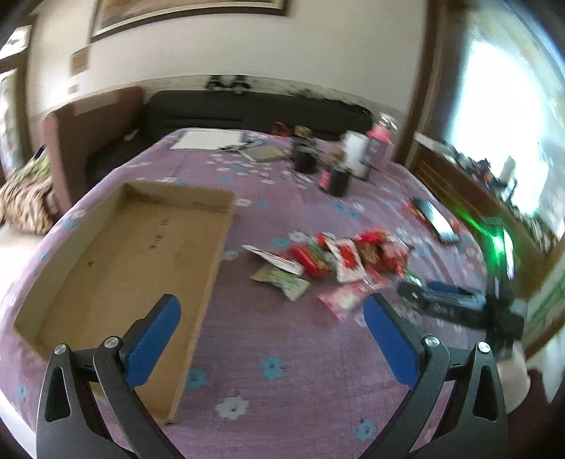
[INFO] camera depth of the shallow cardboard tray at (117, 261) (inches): 9
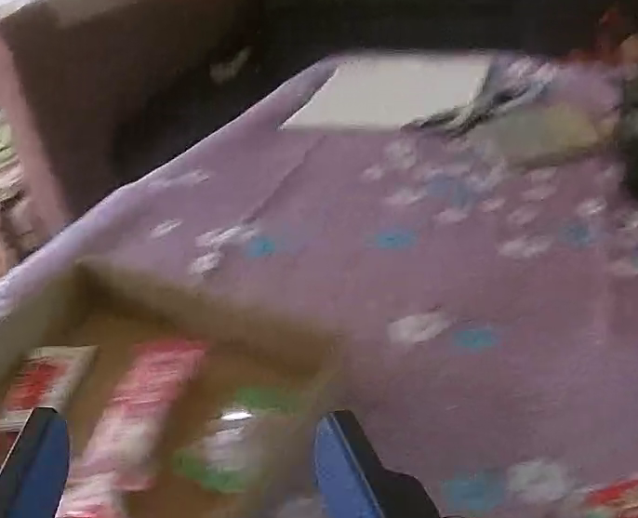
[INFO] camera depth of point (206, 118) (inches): 56
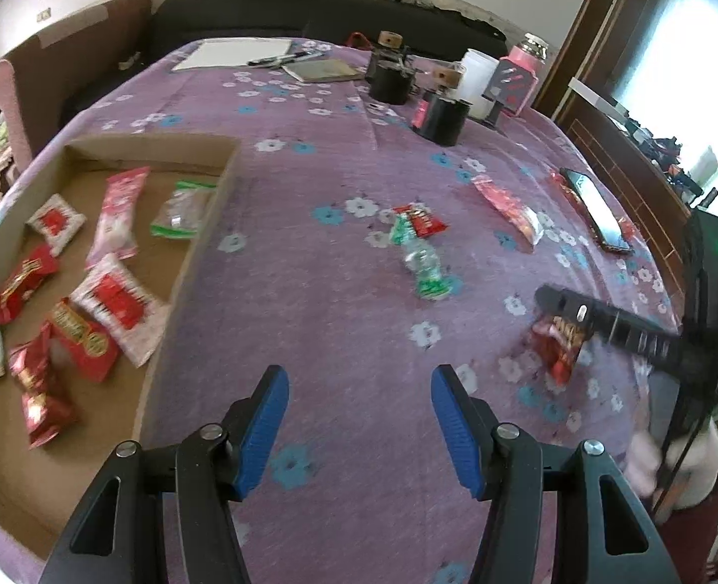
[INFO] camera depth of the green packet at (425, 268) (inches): 8
